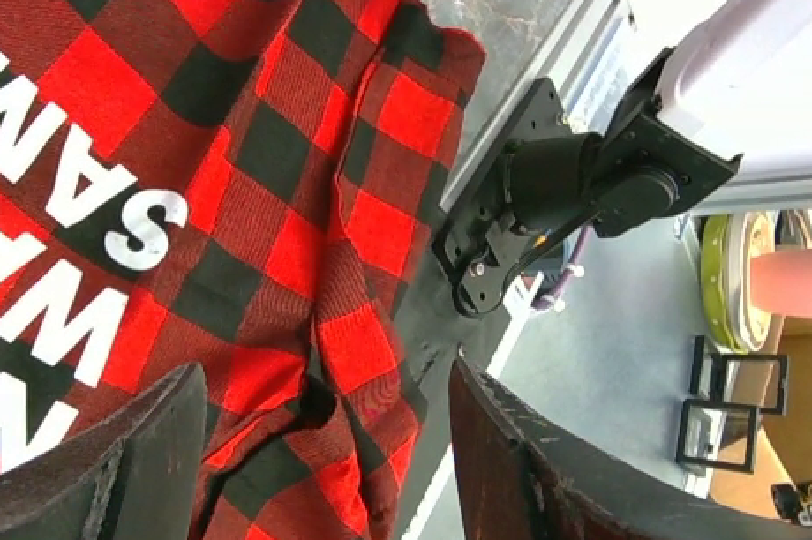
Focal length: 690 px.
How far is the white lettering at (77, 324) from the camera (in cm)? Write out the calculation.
True size ~ 3.7 cm
Edge pixels: (23, 294), (112, 344)
Apparent size = sqrt((112 - 23)**2 + (344 - 294)**2) = 102 px
Distance = focal length * true size / apparent size = 690 * 3.7 / 102 = 25.0 cm
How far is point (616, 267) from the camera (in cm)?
63.8
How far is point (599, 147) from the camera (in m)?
0.431
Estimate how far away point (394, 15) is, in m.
0.404
